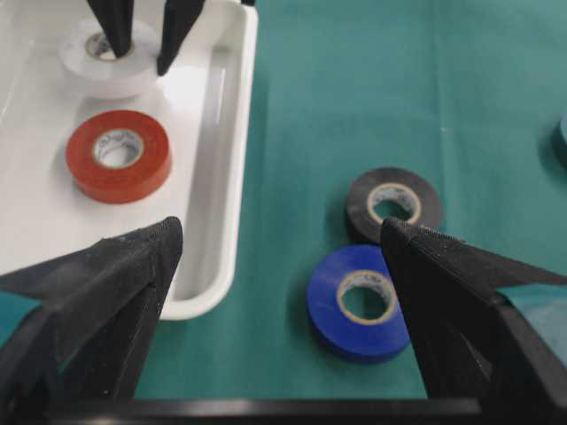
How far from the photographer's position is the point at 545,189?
42.9 cm

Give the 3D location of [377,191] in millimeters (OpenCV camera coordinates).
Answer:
(74, -13, 405)

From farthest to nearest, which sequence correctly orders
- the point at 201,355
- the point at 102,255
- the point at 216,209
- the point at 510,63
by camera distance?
the point at 510,63 > the point at 216,209 > the point at 201,355 > the point at 102,255

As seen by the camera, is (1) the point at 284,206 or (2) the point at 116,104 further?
(2) the point at 116,104

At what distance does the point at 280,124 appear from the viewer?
0.459 m

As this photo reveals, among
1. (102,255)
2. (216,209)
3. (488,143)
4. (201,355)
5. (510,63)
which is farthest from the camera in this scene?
(510,63)

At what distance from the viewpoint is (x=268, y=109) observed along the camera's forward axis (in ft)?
1.535

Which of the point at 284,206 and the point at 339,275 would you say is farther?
the point at 284,206

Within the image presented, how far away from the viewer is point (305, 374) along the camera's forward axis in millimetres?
350

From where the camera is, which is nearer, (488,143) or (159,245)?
(159,245)

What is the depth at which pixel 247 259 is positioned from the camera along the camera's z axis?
392 mm

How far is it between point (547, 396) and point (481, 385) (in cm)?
3.7

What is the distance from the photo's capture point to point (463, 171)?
437 millimetres

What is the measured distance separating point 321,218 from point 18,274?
0.312m

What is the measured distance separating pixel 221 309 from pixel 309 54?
0.829 ft

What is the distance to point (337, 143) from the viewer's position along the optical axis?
1.476 feet

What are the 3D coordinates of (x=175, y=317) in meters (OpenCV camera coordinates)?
(-0.058, 0.063, 0.326)

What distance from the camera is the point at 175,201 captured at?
0.416 meters

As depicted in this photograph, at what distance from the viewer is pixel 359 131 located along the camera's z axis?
0.457 m

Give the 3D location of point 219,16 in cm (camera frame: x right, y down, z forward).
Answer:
(-4.8, -16.6, 48.5)

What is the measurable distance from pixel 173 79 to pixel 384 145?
0.618 feet

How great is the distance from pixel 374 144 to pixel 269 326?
0.174m

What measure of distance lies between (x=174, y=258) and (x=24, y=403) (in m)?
0.077
